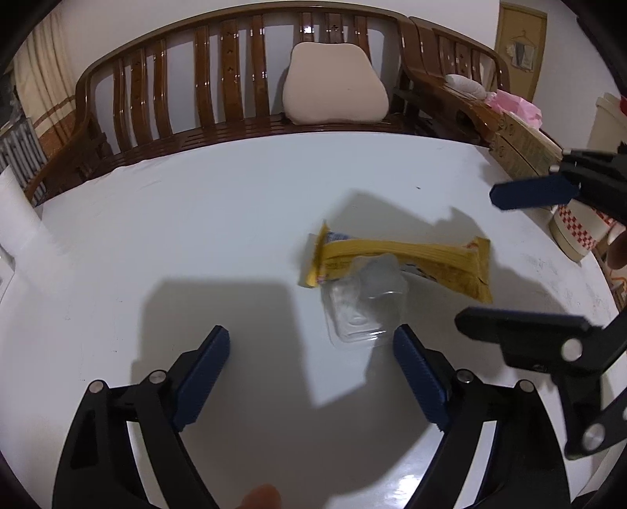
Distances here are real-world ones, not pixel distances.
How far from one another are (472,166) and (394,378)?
10.83 inches

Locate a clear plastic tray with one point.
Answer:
(361, 309)

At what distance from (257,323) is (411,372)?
0.268 feet

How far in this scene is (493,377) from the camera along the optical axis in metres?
0.098

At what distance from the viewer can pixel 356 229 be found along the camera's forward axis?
0.166 meters

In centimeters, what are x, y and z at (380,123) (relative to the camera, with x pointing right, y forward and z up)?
(28.8, 85.7, 58.7)

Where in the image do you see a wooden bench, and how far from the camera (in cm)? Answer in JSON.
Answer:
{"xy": [220, 98], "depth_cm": 80.9}

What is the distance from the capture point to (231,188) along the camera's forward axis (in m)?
0.197

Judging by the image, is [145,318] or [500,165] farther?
[500,165]

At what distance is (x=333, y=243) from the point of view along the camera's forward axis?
0.409ft

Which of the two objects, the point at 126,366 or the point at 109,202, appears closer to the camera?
the point at 126,366

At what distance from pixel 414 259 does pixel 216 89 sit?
1113 mm

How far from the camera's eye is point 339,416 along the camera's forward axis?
9.5cm

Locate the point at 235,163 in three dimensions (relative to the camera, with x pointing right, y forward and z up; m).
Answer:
(-0.078, 0.224, 0.102)

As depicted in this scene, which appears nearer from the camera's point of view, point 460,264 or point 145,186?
point 460,264

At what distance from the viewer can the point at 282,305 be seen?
0.131 meters

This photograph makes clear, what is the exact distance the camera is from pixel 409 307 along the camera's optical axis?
128 millimetres

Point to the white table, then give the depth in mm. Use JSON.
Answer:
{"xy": [196, 219], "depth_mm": 174}

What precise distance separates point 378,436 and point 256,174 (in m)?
0.220

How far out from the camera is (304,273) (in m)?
0.144

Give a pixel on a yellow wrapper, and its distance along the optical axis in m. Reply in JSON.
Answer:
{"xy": [408, 262], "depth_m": 0.110}

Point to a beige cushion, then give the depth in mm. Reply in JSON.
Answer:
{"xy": [335, 86], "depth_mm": 723}
